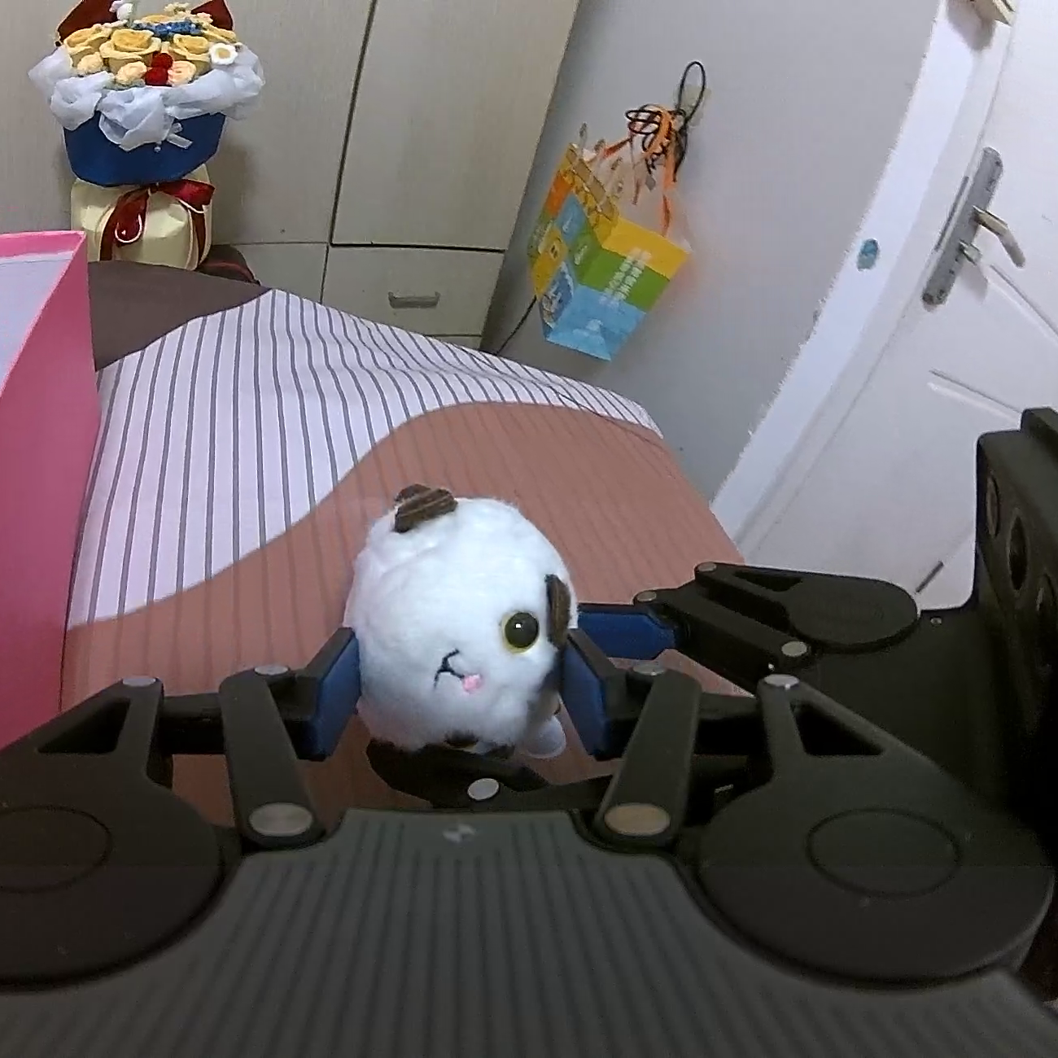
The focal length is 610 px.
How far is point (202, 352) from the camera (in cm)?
34.0
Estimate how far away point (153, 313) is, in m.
0.374
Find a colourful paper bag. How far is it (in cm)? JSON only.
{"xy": [604, 269], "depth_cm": 66.5}
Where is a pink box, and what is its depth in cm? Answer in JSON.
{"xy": [2, 522], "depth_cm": 13.6}
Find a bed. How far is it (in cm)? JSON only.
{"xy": [254, 456], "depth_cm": 29.5}
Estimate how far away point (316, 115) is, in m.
0.760
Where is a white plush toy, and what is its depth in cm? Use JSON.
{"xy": [449, 619], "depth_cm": 13.8}
